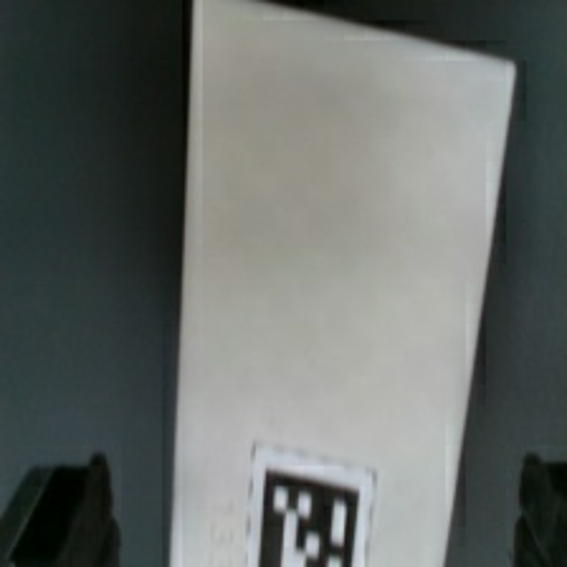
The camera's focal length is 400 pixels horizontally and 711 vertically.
Please report the distance between the lens and the surface at 380,211. I need it in centimeters. -> It's roughly 7.6 centimetres from the lens.
Which of the surface at 535,84 or the surface at 249,178 is the shorter distance from the camera? -> the surface at 249,178
What is the depth value of the surface at 31,310? I need it in centimeters. -> Depth: 11.1 centimetres.
Is it the surface at 44,297 or the surface at 218,34 that's farther from the camera? -> Farther: the surface at 44,297
